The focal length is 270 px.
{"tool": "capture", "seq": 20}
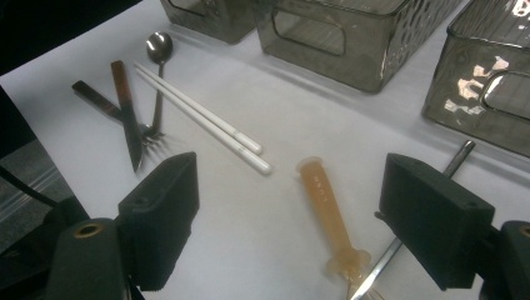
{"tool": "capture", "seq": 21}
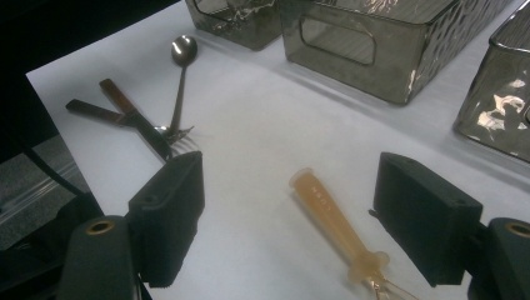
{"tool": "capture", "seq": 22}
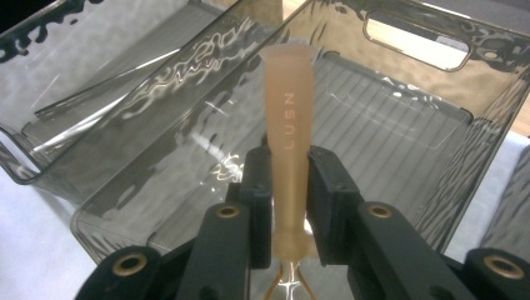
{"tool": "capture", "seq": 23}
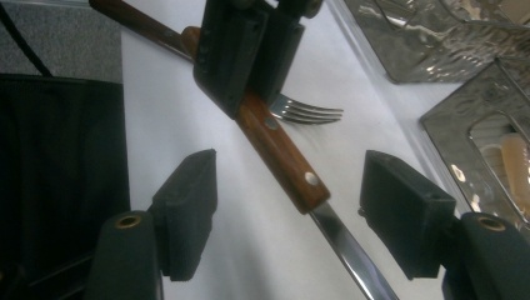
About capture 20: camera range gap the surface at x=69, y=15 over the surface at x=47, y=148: 27.5 inches.
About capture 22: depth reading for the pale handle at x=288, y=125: 3.3 inches.
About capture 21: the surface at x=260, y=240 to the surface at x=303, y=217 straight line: 1.3 inches.
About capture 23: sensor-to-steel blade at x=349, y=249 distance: 3.9 inches.
